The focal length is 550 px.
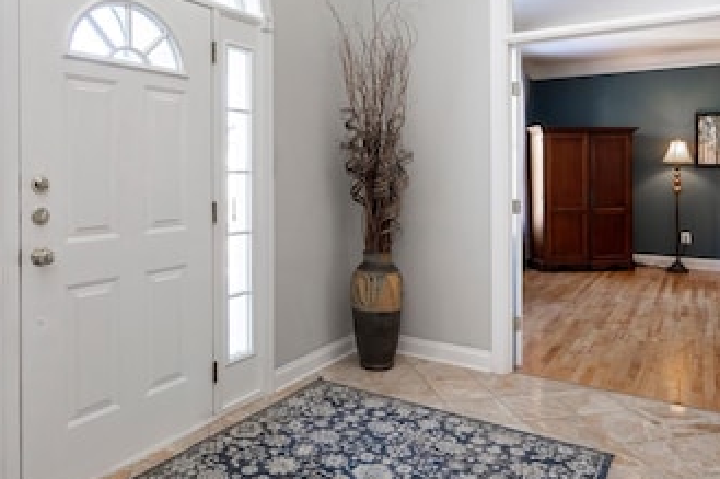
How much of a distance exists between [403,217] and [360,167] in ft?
1.66

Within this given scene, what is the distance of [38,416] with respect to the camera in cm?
213

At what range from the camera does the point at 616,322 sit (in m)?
4.46

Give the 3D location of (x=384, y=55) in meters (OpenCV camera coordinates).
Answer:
(0.17, -1.20, 3.47)

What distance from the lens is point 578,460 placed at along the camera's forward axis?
235cm

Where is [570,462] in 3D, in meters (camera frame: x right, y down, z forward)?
(0.87, 0.90, 2.33)

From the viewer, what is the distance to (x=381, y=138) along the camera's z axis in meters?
3.29

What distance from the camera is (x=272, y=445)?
100 inches

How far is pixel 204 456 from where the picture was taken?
2469 mm

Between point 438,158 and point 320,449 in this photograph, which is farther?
point 438,158

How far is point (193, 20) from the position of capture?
2516 mm

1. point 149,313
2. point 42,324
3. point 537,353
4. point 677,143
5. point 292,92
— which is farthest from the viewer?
point 677,143

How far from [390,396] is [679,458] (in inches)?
53.6

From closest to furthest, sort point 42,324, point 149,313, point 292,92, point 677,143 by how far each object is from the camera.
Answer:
point 42,324
point 149,313
point 292,92
point 677,143

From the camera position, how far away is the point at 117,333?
2.37 m

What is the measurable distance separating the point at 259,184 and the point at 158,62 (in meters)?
0.82

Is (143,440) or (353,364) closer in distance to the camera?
(143,440)

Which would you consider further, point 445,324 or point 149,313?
point 445,324

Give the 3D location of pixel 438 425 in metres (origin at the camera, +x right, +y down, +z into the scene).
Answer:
(0.39, 0.86, 2.70)

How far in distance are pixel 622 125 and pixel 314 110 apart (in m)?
5.16

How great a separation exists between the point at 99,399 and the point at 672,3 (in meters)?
5.38

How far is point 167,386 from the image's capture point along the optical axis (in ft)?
8.52

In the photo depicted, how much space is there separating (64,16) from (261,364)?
1.91 metres
